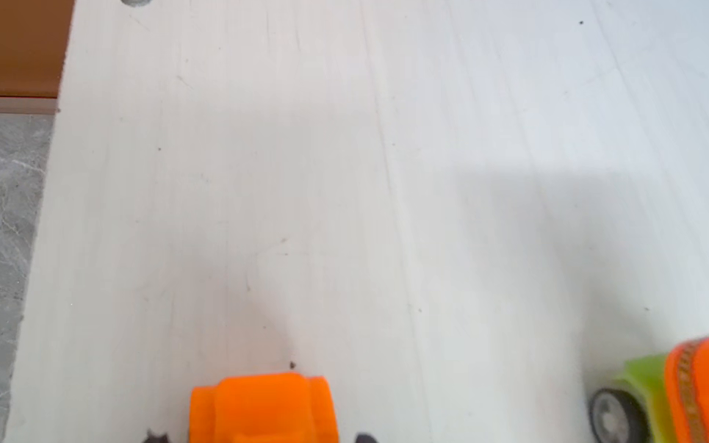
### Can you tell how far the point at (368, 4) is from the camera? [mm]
165 millimeters.

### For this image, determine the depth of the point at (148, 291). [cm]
11.8 centimeters.

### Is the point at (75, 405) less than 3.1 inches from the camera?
Nope.

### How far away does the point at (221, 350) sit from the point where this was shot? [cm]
11.6 centimeters.

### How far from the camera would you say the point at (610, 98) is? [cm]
16.8 centimeters.

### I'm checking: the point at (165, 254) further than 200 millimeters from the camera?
Nope.

